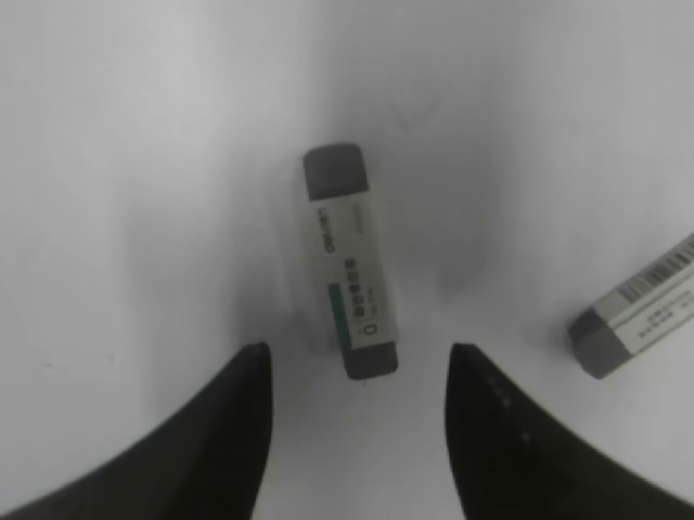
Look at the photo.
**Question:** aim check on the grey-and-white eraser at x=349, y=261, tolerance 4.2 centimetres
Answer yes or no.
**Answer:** Yes.

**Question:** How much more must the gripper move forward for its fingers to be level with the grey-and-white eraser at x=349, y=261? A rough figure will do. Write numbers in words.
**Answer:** Three centimetres.

